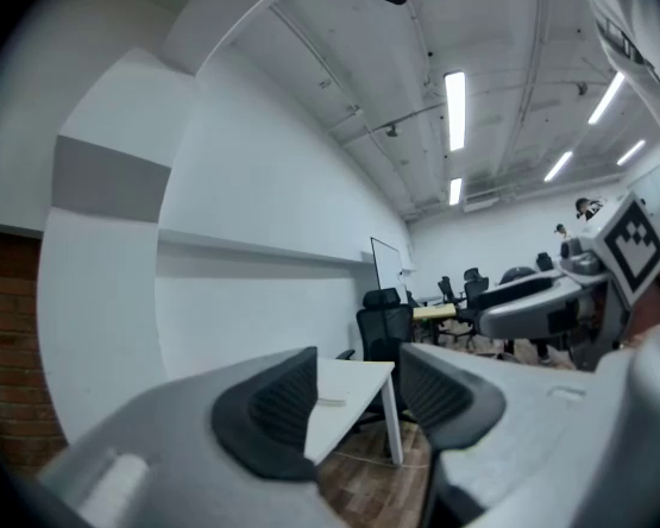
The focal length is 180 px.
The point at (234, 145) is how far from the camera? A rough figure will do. 3 ft
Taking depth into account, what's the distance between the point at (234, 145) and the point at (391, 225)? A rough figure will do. 9 ft
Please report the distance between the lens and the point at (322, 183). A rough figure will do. 5 ft
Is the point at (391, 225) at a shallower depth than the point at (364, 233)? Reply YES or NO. NO
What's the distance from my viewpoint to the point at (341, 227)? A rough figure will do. 5 ft
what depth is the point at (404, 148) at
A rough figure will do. 7 ft
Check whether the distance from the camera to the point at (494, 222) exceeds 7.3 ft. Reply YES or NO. YES
